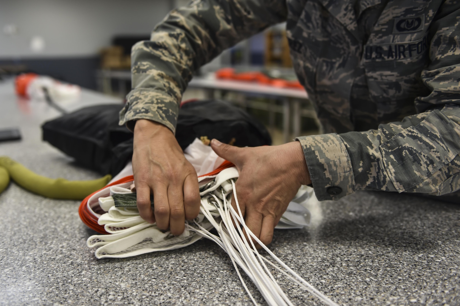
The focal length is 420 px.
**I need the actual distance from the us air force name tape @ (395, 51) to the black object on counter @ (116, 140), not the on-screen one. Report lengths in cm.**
62.4 cm.

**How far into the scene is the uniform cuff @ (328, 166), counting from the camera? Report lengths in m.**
0.669 m.

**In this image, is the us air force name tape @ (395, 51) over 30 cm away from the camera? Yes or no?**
Yes.

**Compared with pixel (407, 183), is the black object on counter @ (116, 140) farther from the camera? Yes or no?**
Yes.

